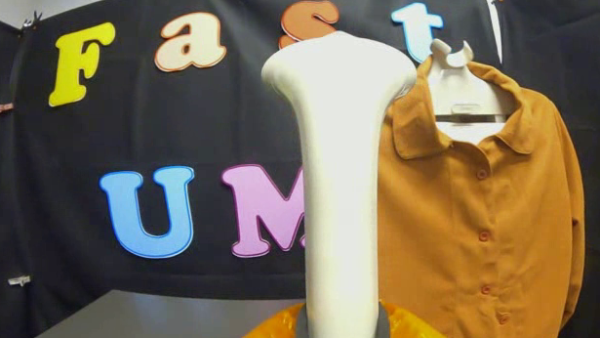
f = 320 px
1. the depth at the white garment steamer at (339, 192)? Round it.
In camera coordinates, the white garment steamer at (339, 192) has a depth of 5 inches.
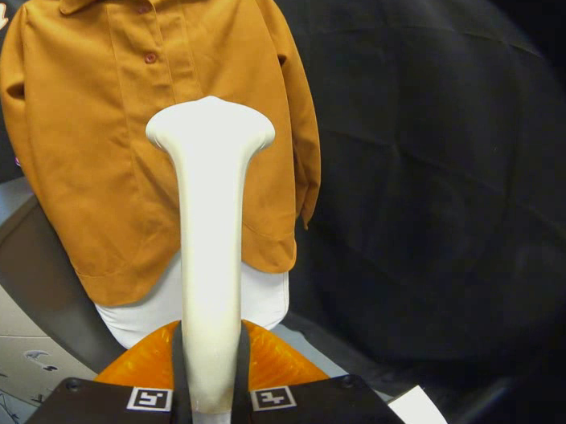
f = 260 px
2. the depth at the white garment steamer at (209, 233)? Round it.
In camera coordinates, the white garment steamer at (209, 233) has a depth of 5 inches.
